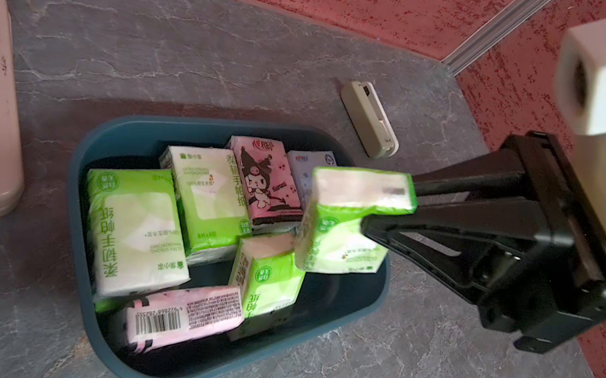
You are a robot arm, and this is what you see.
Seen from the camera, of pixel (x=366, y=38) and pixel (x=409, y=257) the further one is pixel (x=366, y=38).
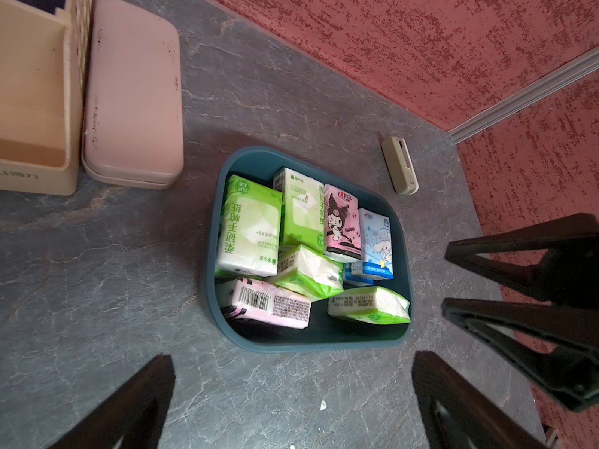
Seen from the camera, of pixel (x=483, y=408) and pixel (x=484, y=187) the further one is pixel (x=484, y=187).
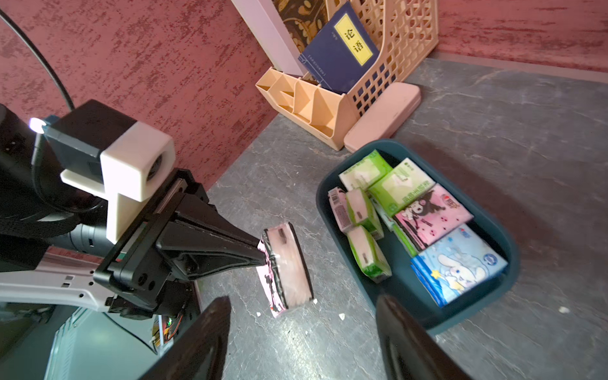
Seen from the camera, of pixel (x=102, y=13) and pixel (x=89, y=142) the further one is pixel (x=102, y=13).
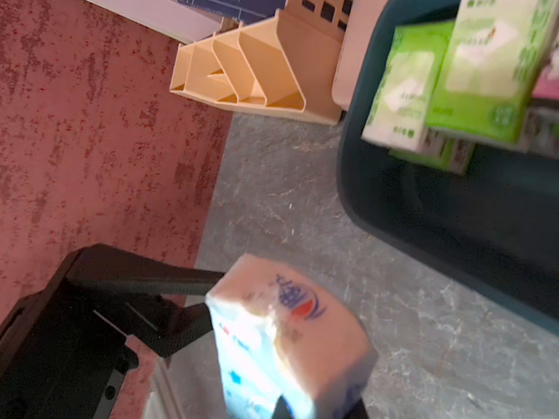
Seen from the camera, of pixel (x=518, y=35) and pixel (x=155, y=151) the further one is pixel (x=155, y=151).
